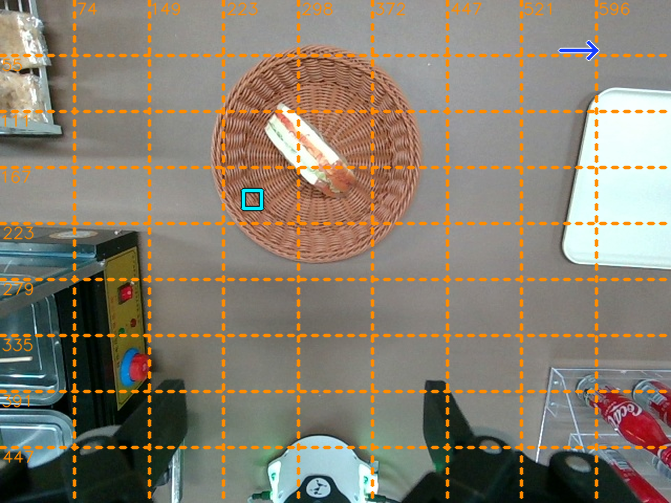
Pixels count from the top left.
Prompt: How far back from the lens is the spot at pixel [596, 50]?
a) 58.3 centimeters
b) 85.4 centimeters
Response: a

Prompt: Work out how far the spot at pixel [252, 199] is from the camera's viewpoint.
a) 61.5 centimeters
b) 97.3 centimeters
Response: a

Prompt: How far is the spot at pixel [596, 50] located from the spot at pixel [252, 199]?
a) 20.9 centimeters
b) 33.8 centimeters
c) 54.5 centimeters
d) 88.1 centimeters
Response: c

